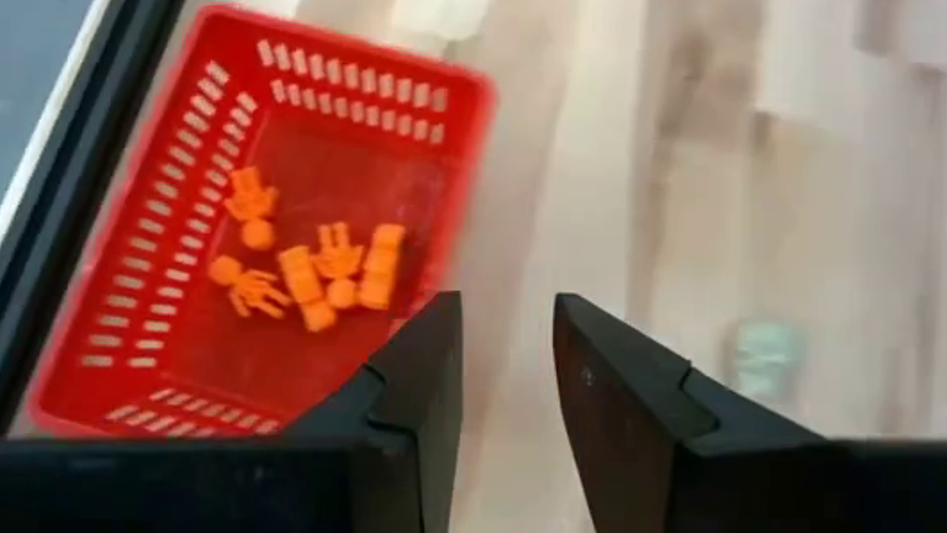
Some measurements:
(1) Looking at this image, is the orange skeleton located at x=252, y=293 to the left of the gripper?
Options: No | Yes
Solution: Yes
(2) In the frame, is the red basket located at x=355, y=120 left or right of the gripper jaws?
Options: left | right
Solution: left
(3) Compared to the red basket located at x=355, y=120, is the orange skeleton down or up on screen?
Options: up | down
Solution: down
